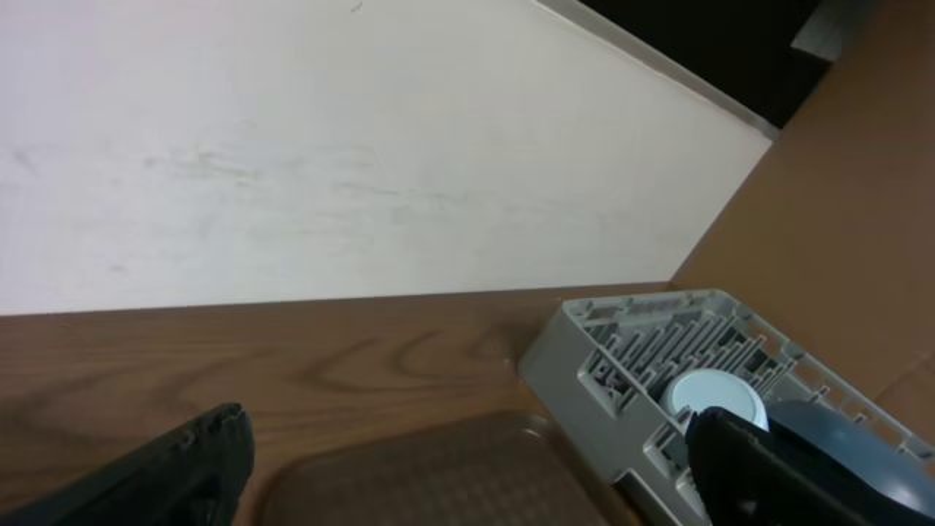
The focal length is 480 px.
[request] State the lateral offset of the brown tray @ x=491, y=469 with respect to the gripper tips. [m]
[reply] 0.019 to the right
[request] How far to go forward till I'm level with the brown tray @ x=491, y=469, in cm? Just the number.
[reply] 23.4
